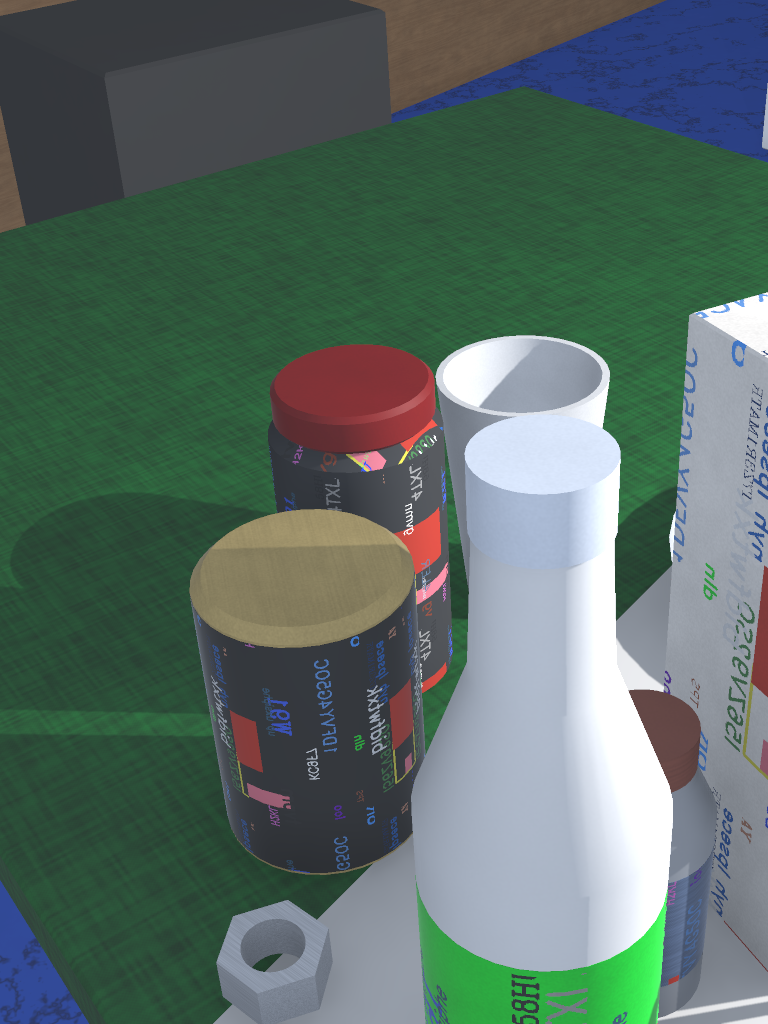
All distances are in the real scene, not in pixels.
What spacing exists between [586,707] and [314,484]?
0.23 m

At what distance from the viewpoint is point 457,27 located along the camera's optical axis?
4.35 meters

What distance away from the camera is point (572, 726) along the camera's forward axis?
0.28m

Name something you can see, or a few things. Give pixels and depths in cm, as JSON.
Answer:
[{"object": "bottle", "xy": [541, 758], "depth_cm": 28.4}, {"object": "can", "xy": [313, 686], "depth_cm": 42.9}]

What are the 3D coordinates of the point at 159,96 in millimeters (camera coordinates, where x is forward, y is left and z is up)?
(1425, 233, 432)

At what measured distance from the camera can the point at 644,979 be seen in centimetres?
32.1

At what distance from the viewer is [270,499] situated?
68.9cm

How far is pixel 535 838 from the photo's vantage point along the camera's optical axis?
0.945 ft

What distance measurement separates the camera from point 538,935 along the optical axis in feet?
0.98

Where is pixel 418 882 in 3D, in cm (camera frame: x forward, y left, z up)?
(32.3, -0.8, -8.7)

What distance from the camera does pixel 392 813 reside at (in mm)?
473

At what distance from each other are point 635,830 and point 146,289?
27.28 inches

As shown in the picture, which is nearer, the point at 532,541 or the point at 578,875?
the point at 532,541

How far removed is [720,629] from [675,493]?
0.902ft

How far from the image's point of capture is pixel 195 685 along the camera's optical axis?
1.876 ft

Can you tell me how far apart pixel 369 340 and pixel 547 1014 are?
0.57m

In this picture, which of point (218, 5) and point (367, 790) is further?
point (218, 5)

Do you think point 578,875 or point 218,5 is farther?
point 218,5
